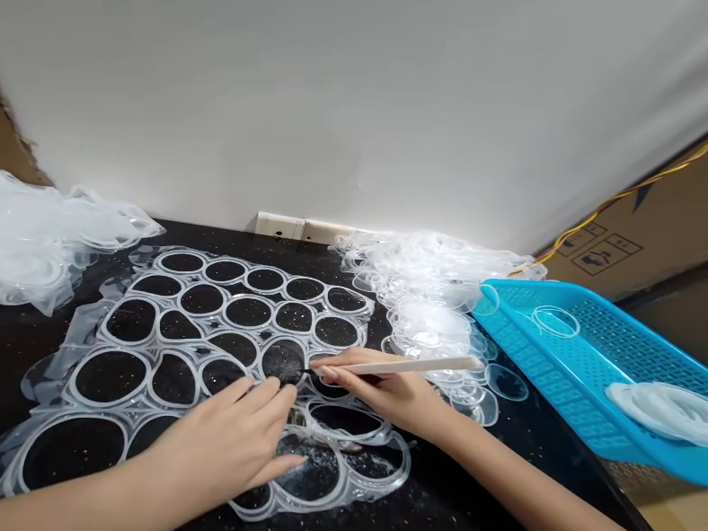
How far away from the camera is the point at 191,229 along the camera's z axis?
16.87 inches

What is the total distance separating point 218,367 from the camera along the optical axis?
0.810ft

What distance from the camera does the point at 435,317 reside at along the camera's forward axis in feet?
1.29

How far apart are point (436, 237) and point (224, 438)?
0.47 meters

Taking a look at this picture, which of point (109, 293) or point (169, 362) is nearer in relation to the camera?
point (169, 362)

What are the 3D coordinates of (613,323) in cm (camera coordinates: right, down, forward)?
(35.4, 11.0, 46.1)

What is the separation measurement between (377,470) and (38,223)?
0.47m

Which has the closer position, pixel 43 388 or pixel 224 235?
pixel 43 388

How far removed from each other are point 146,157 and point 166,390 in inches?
16.56

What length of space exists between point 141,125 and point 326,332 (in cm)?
44.9

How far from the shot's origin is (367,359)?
0.23m

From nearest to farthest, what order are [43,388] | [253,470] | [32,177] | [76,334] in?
[253,470] → [43,388] → [76,334] → [32,177]

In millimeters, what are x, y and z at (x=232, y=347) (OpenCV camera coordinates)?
(-127, 114, 269)

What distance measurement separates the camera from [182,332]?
267 millimetres

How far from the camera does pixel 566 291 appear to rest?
1.632ft

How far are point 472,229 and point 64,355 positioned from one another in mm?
607

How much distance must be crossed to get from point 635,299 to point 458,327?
26.9 centimetres

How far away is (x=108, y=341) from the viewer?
8.62 inches

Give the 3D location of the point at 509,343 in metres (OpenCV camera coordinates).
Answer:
(0.191, 0.131, 0.388)

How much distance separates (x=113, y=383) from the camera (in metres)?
0.20

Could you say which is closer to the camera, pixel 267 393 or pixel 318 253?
pixel 267 393

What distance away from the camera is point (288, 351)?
0.957 ft

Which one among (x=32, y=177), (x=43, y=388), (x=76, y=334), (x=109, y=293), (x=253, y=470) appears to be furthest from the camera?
(x=32, y=177)
